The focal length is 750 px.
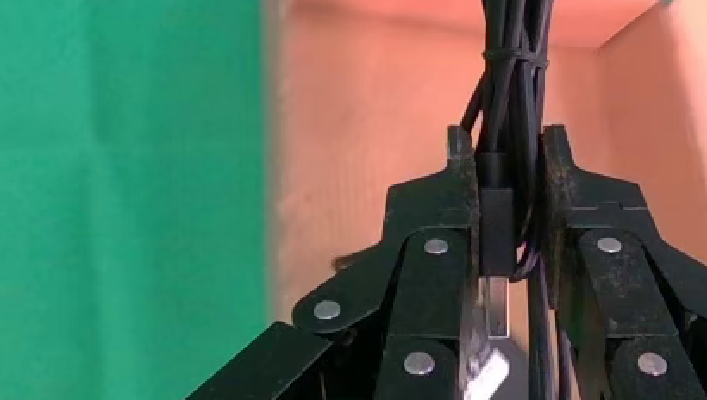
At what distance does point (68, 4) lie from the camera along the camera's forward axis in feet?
1.01

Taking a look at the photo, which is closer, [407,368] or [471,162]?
[407,368]

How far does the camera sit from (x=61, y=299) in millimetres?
280

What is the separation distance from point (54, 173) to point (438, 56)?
167 millimetres

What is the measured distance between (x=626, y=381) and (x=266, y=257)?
235mm

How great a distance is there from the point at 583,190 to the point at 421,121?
209mm

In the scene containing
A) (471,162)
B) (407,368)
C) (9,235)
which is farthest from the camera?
(9,235)

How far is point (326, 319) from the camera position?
0.10 m

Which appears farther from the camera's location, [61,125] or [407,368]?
[61,125]

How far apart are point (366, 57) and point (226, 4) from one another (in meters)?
0.07

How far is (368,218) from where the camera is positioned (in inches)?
12.22

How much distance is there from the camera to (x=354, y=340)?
3.97 inches

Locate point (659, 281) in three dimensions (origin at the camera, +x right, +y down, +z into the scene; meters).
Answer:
(0.044, 0.012, 0.105)

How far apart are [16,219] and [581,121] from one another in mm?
242

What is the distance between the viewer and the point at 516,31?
0.468 feet

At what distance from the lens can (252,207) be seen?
12.30 inches

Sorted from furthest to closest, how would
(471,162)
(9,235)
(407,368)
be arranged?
(9,235) > (471,162) > (407,368)

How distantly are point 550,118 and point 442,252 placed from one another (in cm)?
26.0

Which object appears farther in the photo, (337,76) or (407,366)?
(337,76)

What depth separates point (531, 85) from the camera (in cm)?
14.7

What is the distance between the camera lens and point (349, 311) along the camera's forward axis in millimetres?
103

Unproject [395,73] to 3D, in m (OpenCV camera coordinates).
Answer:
(0.019, -0.057, 0.334)

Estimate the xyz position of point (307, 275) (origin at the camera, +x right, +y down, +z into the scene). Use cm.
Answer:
(-1.6, 2.8, 29.5)
